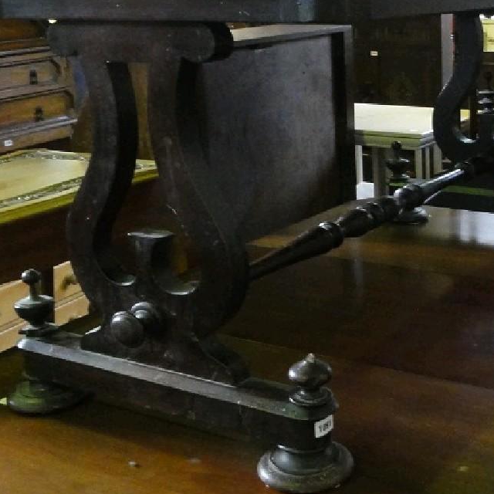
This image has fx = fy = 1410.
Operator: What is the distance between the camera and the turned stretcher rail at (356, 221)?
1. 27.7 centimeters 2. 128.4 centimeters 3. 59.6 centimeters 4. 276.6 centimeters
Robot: 4
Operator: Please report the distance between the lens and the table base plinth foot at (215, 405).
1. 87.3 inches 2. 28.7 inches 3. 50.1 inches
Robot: 1
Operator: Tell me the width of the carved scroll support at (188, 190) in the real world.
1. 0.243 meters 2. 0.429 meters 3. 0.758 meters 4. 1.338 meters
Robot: 1
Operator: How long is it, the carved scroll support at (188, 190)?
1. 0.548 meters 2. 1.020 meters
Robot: 1
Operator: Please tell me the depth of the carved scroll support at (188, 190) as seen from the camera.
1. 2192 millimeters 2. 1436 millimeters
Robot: 1
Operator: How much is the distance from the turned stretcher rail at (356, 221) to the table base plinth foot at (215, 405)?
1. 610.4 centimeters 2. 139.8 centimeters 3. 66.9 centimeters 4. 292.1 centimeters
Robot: 3
